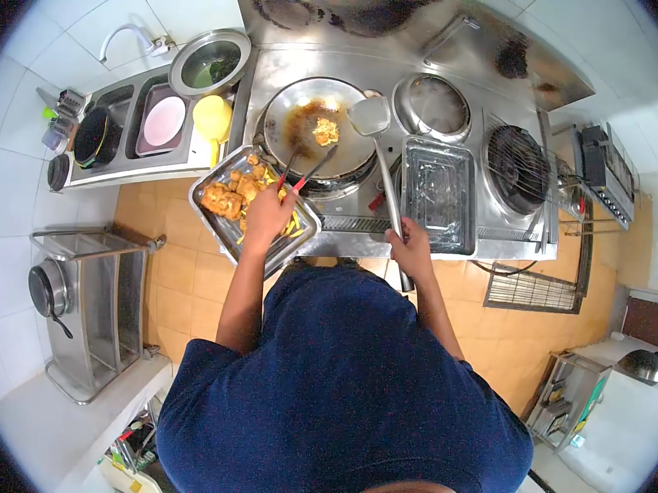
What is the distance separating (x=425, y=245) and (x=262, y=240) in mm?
308

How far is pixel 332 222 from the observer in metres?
0.769

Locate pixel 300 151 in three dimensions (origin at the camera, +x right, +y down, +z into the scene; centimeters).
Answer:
(-8.6, -28.0, 71.0)

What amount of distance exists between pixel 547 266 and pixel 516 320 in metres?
0.549

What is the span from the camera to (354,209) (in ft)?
2.508

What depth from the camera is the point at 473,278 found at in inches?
62.08

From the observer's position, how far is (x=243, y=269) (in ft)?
1.468

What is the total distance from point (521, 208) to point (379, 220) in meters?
0.630

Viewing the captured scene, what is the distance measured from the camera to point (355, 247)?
0.724 meters

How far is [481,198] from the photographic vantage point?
809mm

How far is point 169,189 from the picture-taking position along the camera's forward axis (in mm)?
1292

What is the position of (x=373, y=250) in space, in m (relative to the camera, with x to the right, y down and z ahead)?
(0.130, 0.012, 0.739)

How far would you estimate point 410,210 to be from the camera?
0.669 metres

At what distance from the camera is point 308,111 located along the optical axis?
0.689 m

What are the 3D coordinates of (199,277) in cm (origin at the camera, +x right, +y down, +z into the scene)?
(-81.3, 19.5, 143.3)

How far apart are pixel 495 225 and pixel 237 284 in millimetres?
908

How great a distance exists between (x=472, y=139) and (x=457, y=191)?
0.279 meters

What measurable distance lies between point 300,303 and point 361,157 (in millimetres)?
475
